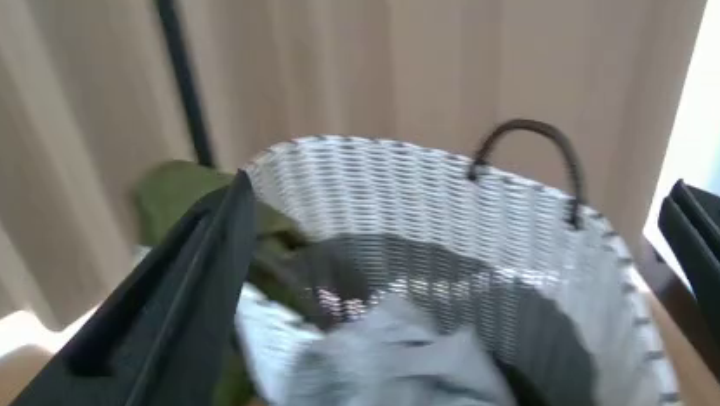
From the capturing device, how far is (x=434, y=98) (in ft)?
3.068

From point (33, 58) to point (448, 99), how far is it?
606 millimetres

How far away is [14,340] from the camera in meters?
1.023

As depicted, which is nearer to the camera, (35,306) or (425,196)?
(425,196)

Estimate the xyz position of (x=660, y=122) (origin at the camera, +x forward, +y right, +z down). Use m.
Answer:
(0.965, 0.539, -0.145)

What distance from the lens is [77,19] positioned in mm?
811

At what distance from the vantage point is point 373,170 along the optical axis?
28.38 inches

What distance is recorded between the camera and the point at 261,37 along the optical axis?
0.865m

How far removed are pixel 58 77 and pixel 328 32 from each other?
1.280ft

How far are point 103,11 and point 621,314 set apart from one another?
75.6 cm

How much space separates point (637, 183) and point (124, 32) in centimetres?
90.6

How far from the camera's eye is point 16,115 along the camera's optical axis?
86.7 centimetres

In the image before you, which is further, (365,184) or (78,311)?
(78,311)

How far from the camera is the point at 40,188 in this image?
94.0cm

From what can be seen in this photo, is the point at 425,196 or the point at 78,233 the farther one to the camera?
the point at 78,233

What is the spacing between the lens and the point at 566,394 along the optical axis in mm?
562

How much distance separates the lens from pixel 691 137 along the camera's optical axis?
0.896 meters

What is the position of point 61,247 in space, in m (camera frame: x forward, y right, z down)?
(1.010, -0.503, 0.077)

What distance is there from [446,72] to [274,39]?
0.891ft

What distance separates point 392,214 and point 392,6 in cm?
33.3

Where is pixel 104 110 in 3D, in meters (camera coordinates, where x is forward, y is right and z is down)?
(0.892, -0.378, -0.138)
